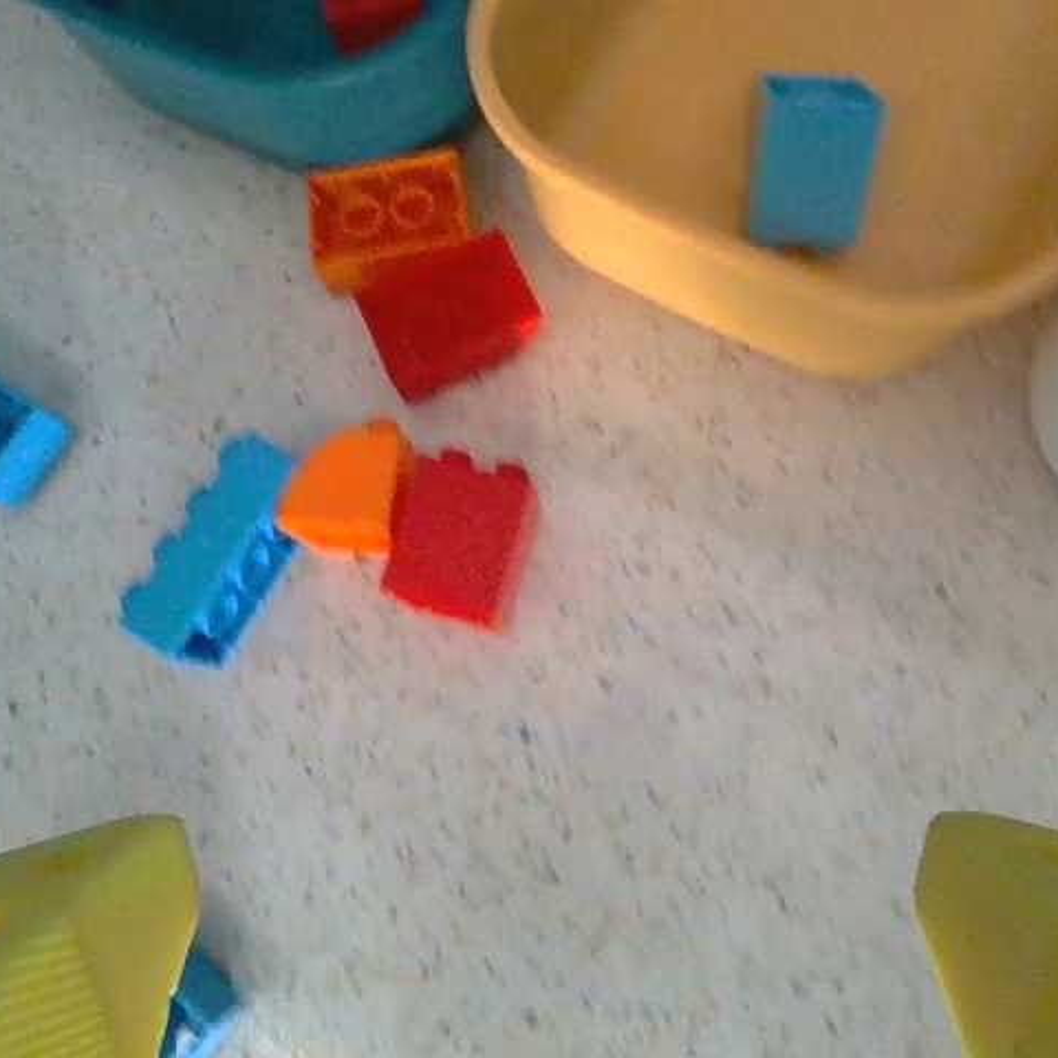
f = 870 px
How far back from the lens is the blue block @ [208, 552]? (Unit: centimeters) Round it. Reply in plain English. From the viewpoint of this photo, the blue block @ [208, 552] is 23 centimeters away.
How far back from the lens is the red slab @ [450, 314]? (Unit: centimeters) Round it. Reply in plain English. From the viewpoint of this photo, the red slab @ [450, 314] is 25 centimeters away.
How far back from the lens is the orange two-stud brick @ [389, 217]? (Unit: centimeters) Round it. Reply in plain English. From the viewpoint of this photo, the orange two-stud brick @ [389, 217] is 26 centimeters away.
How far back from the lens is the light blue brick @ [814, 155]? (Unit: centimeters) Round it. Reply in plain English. From the viewpoint of this photo, the light blue brick @ [814, 155] is 24 centimeters away.
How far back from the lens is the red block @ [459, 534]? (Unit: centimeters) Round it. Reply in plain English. From the viewpoint of this photo, the red block @ [459, 534] is 23 centimeters away.
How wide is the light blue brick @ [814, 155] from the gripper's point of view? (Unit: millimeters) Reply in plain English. The estimated width of the light blue brick @ [814, 155] is 34 millimeters.
